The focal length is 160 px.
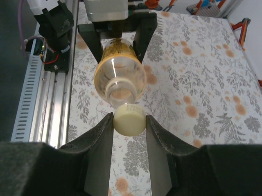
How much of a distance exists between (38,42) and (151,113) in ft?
1.46

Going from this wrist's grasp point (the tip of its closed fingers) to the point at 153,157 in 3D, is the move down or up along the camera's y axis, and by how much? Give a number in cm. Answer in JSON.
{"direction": "down", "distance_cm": 1.7}

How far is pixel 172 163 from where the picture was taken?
57 mm

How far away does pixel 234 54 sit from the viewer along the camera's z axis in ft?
2.27

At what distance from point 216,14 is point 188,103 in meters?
0.62

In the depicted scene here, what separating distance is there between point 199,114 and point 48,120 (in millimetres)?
459

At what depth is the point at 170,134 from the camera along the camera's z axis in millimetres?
96

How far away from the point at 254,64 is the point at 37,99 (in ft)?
2.81

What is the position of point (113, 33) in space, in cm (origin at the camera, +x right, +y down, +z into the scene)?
(-2.9, -10.1, 25.5)

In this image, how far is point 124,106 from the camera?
0.472 ft

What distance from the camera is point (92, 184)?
2.77 inches

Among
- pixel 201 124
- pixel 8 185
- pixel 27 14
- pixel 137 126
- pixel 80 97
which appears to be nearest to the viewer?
pixel 8 185

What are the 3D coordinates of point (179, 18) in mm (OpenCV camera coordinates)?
(217, -358, 728)

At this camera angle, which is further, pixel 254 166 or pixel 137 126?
pixel 137 126

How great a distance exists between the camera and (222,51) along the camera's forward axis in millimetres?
685

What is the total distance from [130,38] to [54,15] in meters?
0.29

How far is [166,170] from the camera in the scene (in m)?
0.06

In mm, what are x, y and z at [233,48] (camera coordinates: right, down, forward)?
(454, -221, 712)

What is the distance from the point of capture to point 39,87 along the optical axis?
1.532 ft

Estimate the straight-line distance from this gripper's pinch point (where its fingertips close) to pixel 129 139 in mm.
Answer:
317

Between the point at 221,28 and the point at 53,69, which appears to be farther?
the point at 221,28

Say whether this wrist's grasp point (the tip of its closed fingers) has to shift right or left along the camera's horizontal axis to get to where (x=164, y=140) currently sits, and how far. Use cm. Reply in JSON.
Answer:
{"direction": "right", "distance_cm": 1.9}

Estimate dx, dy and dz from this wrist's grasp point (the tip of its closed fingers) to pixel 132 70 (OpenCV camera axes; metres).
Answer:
(0.003, -0.048, 0.026)

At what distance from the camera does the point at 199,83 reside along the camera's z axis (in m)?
0.58

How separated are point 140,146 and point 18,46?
0.49 metres

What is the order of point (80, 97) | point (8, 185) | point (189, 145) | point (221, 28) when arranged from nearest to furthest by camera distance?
point (8, 185)
point (189, 145)
point (80, 97)
point (221, 28)

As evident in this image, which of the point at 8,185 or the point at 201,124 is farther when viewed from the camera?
the point at 201,124
